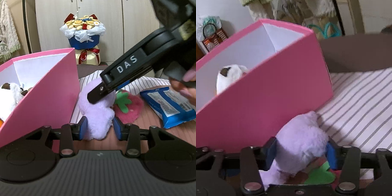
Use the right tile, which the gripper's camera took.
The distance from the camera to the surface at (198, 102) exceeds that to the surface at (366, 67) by 0.079 metres.
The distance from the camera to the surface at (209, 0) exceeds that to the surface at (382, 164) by 1.062 metres.
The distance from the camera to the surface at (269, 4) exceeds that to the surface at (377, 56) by 0.680 metres.
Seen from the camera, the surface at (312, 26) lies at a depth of 1.025 metres.
